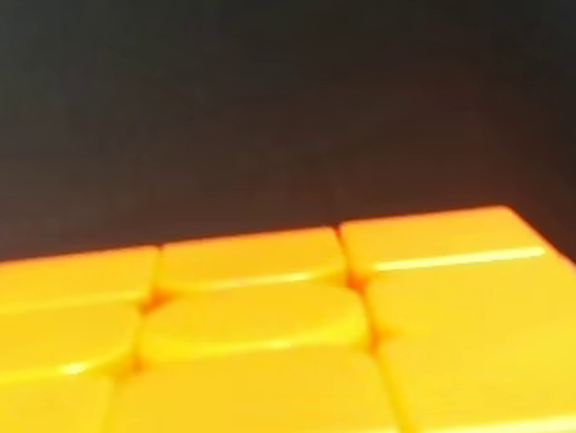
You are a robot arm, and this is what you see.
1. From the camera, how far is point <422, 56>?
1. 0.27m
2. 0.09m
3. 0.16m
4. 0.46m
4
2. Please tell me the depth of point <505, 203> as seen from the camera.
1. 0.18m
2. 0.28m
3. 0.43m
3
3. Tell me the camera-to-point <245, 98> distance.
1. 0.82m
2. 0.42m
2
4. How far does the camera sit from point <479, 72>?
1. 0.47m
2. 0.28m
1
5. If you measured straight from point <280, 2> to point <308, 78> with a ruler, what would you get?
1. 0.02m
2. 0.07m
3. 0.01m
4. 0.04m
4
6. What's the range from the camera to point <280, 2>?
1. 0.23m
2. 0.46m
2
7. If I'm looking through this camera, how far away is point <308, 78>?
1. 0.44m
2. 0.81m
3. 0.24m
1
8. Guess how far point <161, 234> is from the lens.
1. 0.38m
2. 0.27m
1
